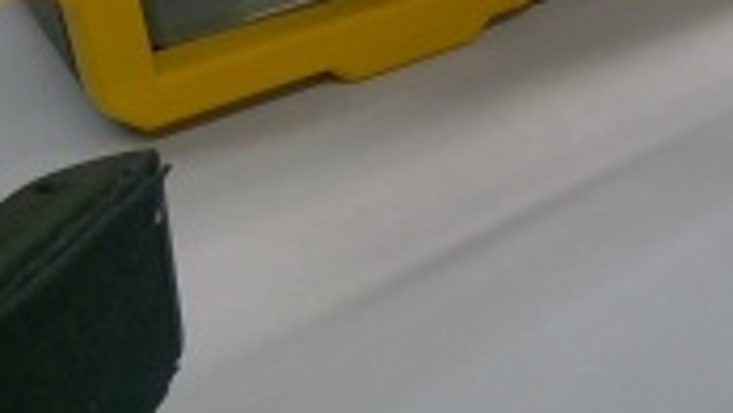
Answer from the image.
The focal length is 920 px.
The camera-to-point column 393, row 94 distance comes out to 11.9 in.
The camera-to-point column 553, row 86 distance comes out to 11.9 in.
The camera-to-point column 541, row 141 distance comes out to 10.9 in.
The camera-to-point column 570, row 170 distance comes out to 10.5 in.
